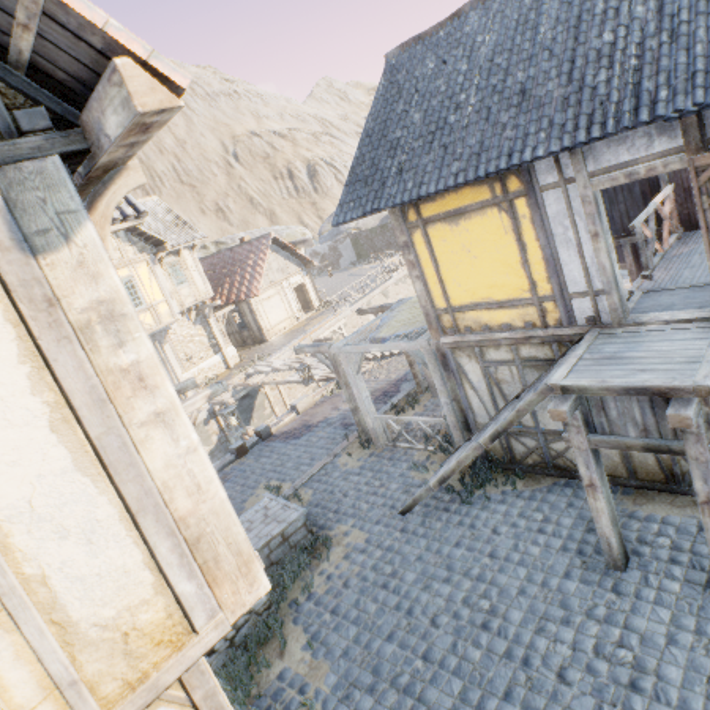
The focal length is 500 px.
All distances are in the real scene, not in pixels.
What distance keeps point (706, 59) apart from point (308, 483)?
11444mm

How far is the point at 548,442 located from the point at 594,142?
18.1 ft

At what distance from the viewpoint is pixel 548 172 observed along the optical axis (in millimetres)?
7250

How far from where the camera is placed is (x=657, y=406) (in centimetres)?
596

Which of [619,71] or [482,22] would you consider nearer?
[619,71]

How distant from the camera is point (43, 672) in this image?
2786mm

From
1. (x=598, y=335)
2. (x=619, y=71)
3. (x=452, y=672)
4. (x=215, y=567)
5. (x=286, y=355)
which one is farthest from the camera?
(x=286, y=355)

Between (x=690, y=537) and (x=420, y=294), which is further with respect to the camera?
(x=420, y=294)

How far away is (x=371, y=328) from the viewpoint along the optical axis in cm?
1285

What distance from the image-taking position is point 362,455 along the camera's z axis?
44.3 ft

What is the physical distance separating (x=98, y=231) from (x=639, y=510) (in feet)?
28.7

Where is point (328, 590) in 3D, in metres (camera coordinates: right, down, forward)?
(-0.44, 4.16, 9.36)

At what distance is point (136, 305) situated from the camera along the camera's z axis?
68.4ft

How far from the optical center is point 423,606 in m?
8.23

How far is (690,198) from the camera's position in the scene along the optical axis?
1060 centimetres

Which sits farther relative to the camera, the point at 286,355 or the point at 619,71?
the point at 286,355

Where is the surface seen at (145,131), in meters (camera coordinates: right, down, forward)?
(-1.10, -1.20, 2.64)

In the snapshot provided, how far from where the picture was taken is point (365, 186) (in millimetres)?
9535

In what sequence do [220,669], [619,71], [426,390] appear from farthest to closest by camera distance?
[426,390], [220,669], [619,71]

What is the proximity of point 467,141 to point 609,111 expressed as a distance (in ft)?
7.47

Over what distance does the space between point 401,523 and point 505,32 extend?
30.5ft

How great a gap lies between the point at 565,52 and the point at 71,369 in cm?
770

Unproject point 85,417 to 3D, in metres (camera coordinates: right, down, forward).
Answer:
(-1.46, 0.33, 2.83)
